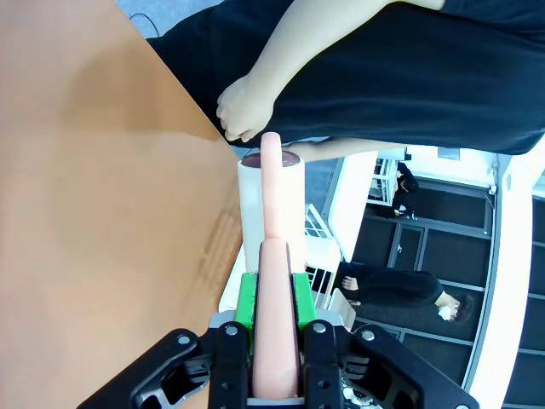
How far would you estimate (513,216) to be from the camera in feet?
13.144

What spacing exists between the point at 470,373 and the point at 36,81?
16.444ft

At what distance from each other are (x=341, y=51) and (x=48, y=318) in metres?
0.552

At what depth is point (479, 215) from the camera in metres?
4.273

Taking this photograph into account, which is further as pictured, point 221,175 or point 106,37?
point 221,175

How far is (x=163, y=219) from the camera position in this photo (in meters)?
0.486

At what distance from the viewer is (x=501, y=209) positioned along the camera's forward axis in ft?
13.556

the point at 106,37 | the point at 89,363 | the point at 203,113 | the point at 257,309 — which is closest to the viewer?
the point at 257,309

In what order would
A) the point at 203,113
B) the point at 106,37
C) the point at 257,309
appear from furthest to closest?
the point at 203,113 → the point at 106,37 → the point at 257,309

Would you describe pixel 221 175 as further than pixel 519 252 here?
No

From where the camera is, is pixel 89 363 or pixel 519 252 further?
pixel 519 252

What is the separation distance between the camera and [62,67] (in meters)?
0.285

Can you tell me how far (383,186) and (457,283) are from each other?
1.936 metres

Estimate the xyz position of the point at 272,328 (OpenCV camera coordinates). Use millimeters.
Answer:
(0, 45, 110)

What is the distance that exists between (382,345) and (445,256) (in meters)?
4.929

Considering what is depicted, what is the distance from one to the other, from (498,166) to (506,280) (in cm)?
206.8

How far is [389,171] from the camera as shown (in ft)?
12.192

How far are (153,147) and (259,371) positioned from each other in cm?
42.1

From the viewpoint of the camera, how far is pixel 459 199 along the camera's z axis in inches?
176.80

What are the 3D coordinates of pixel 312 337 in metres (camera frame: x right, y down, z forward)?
(0.014, 0.044, 0.100)

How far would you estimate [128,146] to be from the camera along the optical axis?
0.403m

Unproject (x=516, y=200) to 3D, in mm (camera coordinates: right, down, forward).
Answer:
(4148, -147, 4083)

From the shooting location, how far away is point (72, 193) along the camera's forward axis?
0.336 meters
